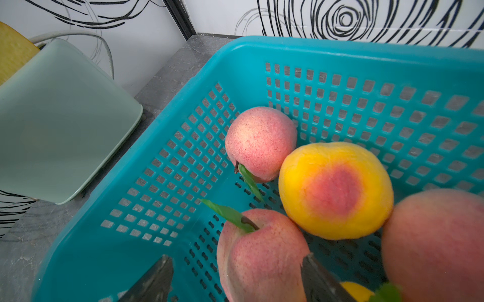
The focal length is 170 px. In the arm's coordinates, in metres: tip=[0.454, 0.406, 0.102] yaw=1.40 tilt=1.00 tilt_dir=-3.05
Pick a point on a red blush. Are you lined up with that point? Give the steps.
Red blush: at (335, 190)
Spot straight below the gripper: (249, 246)
Gap right in the image: about 0.058 m
Gap up in the image: about 0.030 m
Image right, in the arm's axes = (cos(yaw), sin(yaw)) = (cos(1.40), sin(1.40)) = (0.170, 0.985)
Image up, in the arm's axes = (-sin(yaw), cos(yaw)) = (-0.985, 0.170)
Move = gap right * image right + gap up * image up = 0.058 * (0.170, 0.985) + 0.030 * (-0.985, 0.170) = (-0.020, 0.062) m
Target = tip + move = (0.454, 0.406) + (-0.020, 0.062) = (0.434, 0.468) m
Length of the move = sqrt((-0.020)^2 + 0.062^2) = 0.065 m
Lined up (within 0.02 m)? 0.065 >= 0.02, so no
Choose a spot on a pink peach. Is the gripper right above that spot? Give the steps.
Pink peach: at (261, 258)
Spot straight below the gripper: (249, 246)
Gap right in the image: about 0.008 m
Gap up in the image: about -0.006 m
Image right, in the arm's axes = (cos(yaw), sin(yaw)) = (cos(1.40), sin(1.40)) = (0.170, 0.985)
Image up, in the arm's axes = (-sin(yaw), cos(yaw)) = (-0.985, 0.170)
Move = gap right * image right + gap up * image up = 0.008 * (0.170, 0.985) + (-0.006) * (-0.985, 0.170) = (0.007, 0.007) m
Target = tip + move = (0.454, 0.406) + (0.007, 0.007) = (0.461, 0.413) m
Length of the move = sqrt(0.007^2 + 0.007^2) = 0.010 m
Lined up (within 0.02 m)? 0.010 < 0.02, so yes
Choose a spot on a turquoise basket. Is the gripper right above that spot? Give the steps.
Turquoise basket: at (340, 47)
Spot straight below the gripper: (249, 246)
Gap right in the image: about 0.078 m
Gap up in the image: about 0.117 m
Image right, in the arm's axes = (cos(yaw), sin(yaw)) = (cos(1.40), sin(1.40)) = (0.170, 0.985)
Image up, in the arm's axes = (-sin(yaw), cos(yaw)) = (-0.985, 0.170)
Move = gap right * image right + gap up * image up = 0.078 * (0.170, 0.985) + 0.117 * (-0.985, 0.170) = (-0.102, 0.097) m
Target = tip + move = (0.454, 0.406) + (-0.102, 0.097) = (0.352, 0.503) m
Length of the move = sqrt((-0.102)^2 + 0.097^2) = 0.141 m
Lined up (within 0.02 m)? 0.141 >= 0.02, so no
